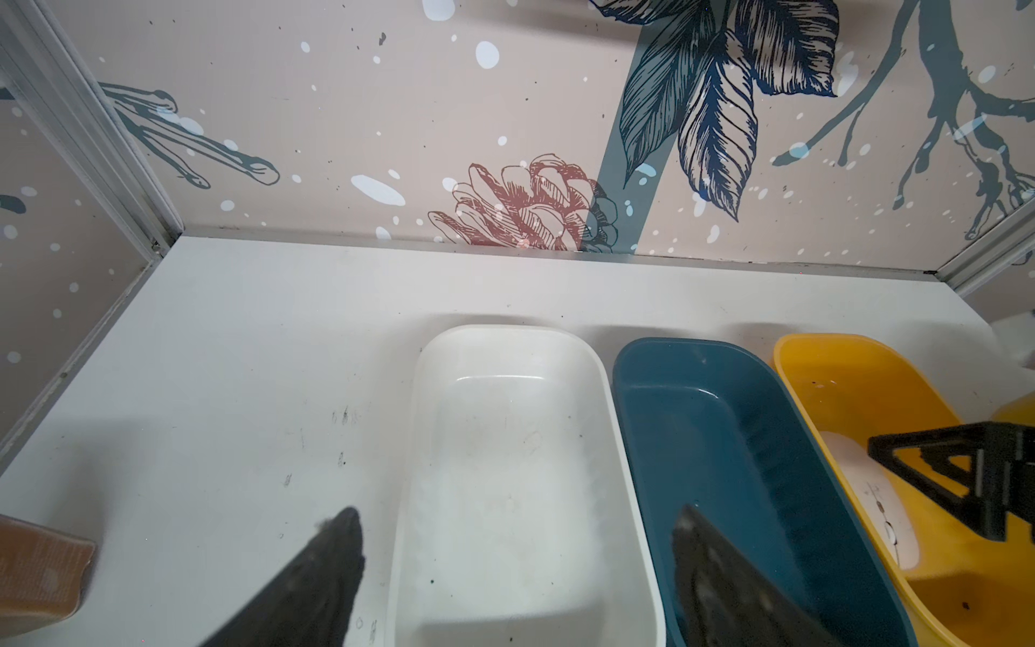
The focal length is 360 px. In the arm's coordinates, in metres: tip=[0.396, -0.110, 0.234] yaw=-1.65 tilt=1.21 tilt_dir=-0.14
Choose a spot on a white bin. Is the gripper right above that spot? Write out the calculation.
White bin: pixel (504, 336)
Spot straight below the gripper: (469, 611)
Offset right in the picture ≈ 0.015 m
Offset up in the picture ≈ 0.188 m
Picture right, in the arm's axes = (cos(yaw), sin(yaw)) = (cos(-1.65), sin(-1.65)) = (-0.079, -0.997)
Picture up, in the arm's axes = (-sin(yaw), cos(yaw)) = (0.997, -0.079)
Move = offset right × picture right + offset up × picture up = 0.015 × (-0.079, -0.997) + 0.188 × (0.997, -0.079) = (0.186, -0.030) m
Target = tip + move = (0.396, -0.110) + (0.186, -0.030) = (0.582, -0.140) m
Distance to move = √(0.186² + (-0.030)²) = 0.188 m
Lined up (within 0.02 m)? 0.188 ≥ 0.02, so no
